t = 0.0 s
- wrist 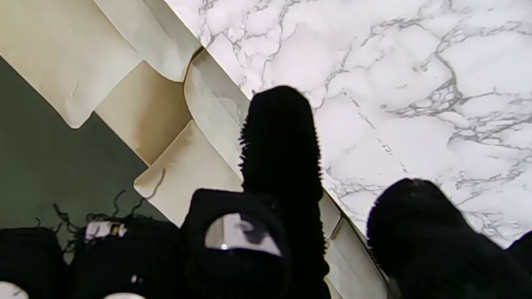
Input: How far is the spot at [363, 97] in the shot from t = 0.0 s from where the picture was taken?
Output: 37.7 cm.
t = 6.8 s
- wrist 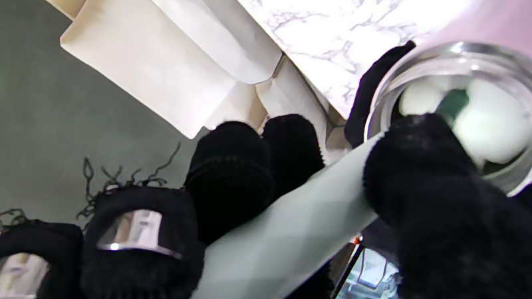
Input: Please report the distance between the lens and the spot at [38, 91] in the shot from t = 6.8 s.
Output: 48.4 cm.
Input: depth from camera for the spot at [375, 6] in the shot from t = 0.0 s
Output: 29.6 cm.
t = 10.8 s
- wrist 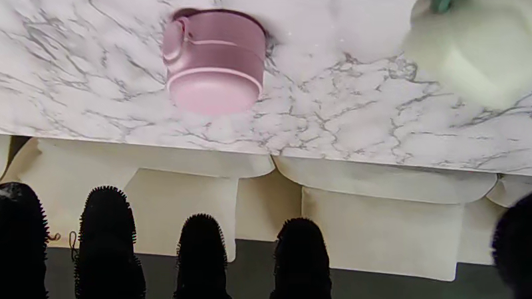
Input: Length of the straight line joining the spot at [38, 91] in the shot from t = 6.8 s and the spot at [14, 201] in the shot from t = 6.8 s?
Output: 18.0 cm.
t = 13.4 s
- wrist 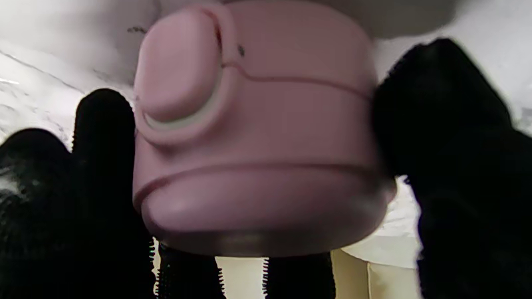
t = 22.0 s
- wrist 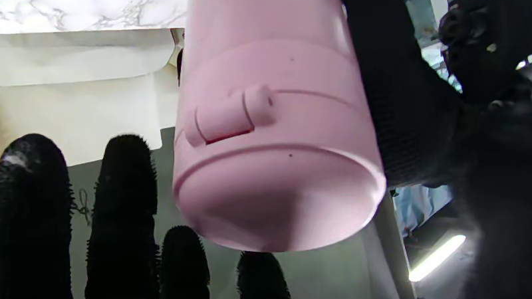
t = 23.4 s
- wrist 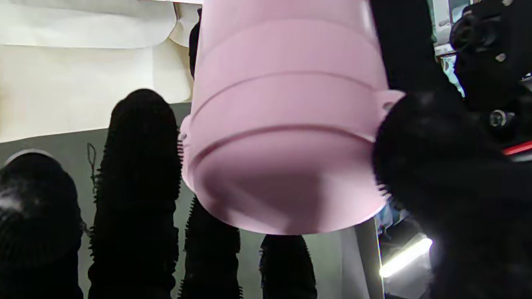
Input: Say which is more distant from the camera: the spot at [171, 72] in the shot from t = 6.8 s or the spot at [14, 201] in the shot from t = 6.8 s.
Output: The spot at [171, 72] in the shot from t = 6.8 s.
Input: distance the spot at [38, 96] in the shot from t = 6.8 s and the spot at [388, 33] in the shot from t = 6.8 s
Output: 46.8 cm.
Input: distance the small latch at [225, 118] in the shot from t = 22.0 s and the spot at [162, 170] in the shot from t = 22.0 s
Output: 66.0 cm.
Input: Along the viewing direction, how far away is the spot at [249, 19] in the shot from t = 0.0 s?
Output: 37.2 cm.
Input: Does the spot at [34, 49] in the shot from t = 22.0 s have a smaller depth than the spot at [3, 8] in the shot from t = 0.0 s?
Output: No.
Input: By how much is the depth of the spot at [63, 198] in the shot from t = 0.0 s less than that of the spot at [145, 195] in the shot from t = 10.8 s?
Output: 12.5 cm.
